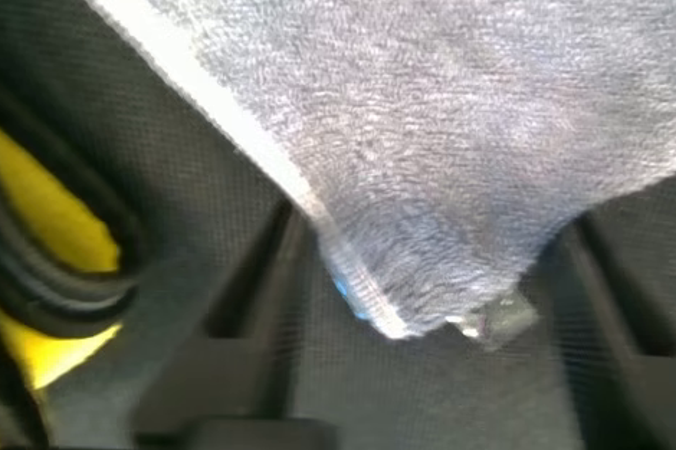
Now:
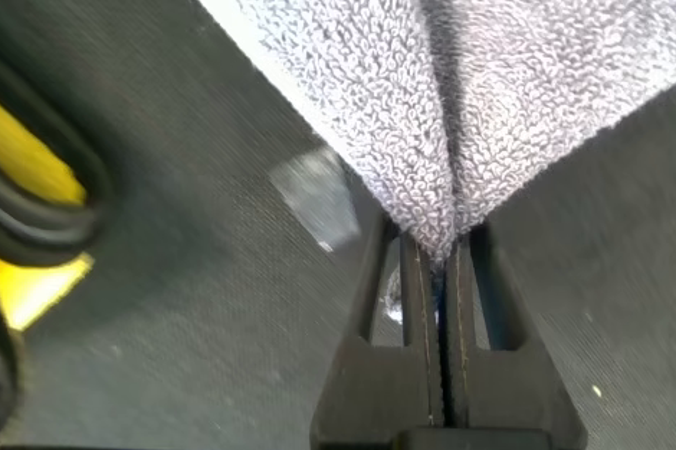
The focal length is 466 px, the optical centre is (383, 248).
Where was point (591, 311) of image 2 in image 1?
hidden
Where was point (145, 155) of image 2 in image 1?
[186, 216]
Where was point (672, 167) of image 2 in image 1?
out of view
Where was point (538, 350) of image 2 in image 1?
on the gripper
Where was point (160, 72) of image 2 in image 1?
[208, 135]
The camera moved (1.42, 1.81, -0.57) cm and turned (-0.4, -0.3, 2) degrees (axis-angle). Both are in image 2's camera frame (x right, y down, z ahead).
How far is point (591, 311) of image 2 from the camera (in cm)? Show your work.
In image 1: hidden, so can't triangulate
Depth by eye ≈ 15.3 cm
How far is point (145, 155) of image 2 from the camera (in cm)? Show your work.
In image 1: (186, 216)
Lens distortion: small
With the camera's turn undone = (186, 216) rotated by (0.4, 0.3, -2) degrees = (188, 220)
Parallax in y = 220 - 155 = 65 px
Pixels from centre = 220 - 248 = -28 px
Depth = (focal length × move down - pixels from centre × move ahead) / parallax = (466 × 1.81 - (-28) × (-0.57)) / 65 = (843.46 - 15.96) / 65 = 827.5 / 65 = 12.7 cm
